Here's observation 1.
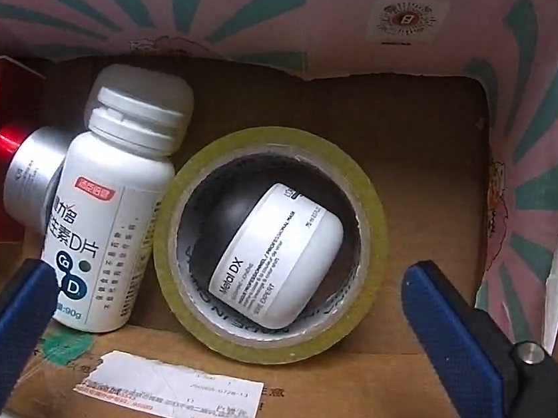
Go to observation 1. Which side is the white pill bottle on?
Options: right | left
left
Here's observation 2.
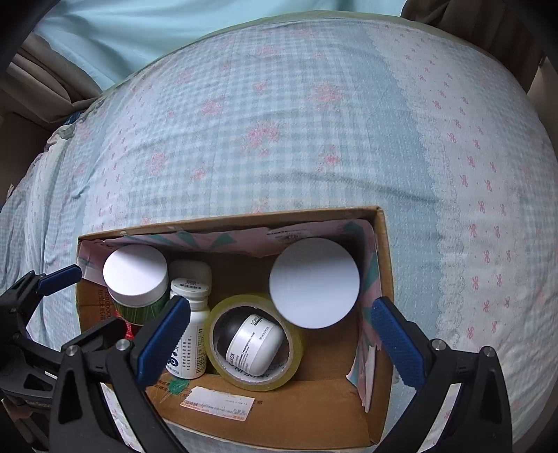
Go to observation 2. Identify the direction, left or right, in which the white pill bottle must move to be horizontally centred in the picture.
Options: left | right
right
